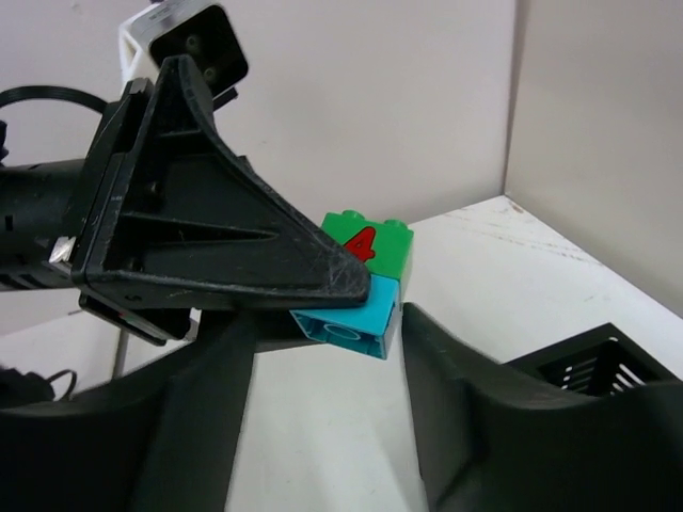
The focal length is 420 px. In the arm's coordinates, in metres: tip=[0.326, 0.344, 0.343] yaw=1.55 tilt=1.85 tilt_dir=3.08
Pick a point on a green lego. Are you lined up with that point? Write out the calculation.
Green lego: pixel (378, 244)
Going straight down, the gripper lands at: (328, 313)
Error right in the picture ≈ 0.020 m
Error up in the picture ≈ 0.006 m
Picture right, in the arm's axes = (cos(yaw), sin(yaw)) = (cos(1.55), sin(1.55)) = (0.021, 1.000)
Picture up, in the arm's axes = (-sin(yaw), cos(yaw)) = (-1.000, 0.021)
Move = error right × picture right + error up × picture up = 0.020 × (0.021, 1.000) + 0.006 × (-1.000, 0.021) = (-0.006, 0.020) m
Goal = tip + move = (0.326, 0.344) + (-0.006, 0.020) = (0.320, 0.364) m
Length of the move = √((-0.006)² + 0.020²) = 0.021 m
Lined up (within 0.02 m)? 0.021 ≥ 0.02, so no
